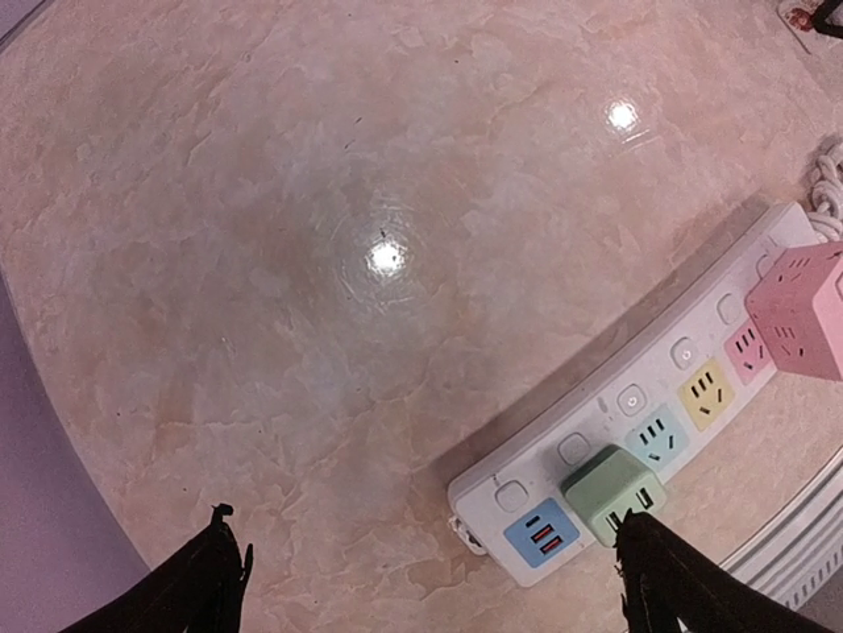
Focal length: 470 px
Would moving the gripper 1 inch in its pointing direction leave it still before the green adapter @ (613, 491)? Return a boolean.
True

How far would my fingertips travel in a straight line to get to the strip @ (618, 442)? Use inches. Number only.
7.0

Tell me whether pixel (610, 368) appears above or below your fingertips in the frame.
Above

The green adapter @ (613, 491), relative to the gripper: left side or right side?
right

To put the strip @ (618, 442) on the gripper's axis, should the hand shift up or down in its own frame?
down

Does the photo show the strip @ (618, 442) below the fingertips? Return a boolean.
False

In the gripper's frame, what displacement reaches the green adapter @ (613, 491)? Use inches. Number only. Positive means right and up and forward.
[3.5, -2.8, 3.0]

